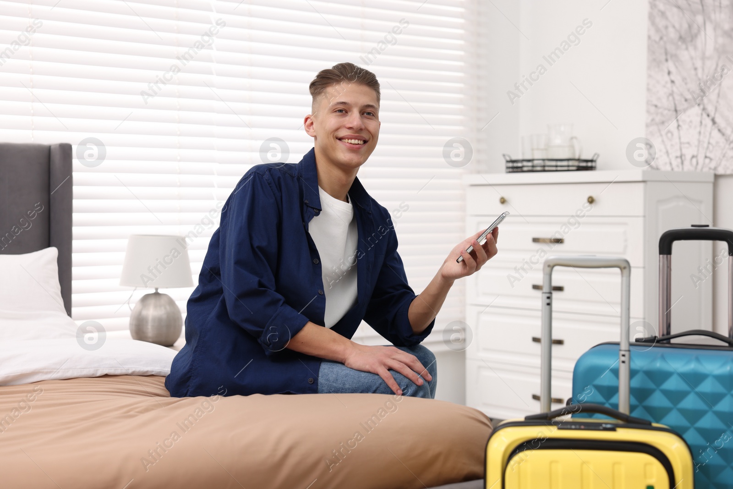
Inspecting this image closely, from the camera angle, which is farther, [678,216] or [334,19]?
[334,19]

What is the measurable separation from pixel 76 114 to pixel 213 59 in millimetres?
684

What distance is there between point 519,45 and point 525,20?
0.14m

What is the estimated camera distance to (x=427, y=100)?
372 centimetres

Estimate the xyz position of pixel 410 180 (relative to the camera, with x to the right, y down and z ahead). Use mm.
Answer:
(245, -353, 3688)

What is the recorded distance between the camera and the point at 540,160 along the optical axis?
10.5ft

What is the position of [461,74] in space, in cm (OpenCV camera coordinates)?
(55, -98, 384)

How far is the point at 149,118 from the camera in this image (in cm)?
301

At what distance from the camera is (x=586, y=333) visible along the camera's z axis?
288cm

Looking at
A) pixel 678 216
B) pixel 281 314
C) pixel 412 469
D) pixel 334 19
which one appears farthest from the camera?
pixel 334 19

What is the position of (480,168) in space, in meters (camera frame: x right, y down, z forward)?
(0.67, -0.44, 3.90)

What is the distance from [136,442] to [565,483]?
0.74m

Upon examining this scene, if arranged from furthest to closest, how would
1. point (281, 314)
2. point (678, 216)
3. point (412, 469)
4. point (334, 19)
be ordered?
point (334, 19) > point (678, 216) > point (281, 314) > point (412, 469)

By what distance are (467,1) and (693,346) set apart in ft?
9.32

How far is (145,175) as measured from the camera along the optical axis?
302 cm

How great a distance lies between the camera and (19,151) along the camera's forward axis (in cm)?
261

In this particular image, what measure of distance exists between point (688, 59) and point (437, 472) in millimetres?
2512

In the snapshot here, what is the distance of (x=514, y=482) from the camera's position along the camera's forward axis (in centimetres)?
115

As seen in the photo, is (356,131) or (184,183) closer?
(356,131)

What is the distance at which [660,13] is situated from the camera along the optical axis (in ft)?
10.2

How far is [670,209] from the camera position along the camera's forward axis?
9.07ft

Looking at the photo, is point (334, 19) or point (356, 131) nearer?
point (356, 131)

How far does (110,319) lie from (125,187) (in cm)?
59
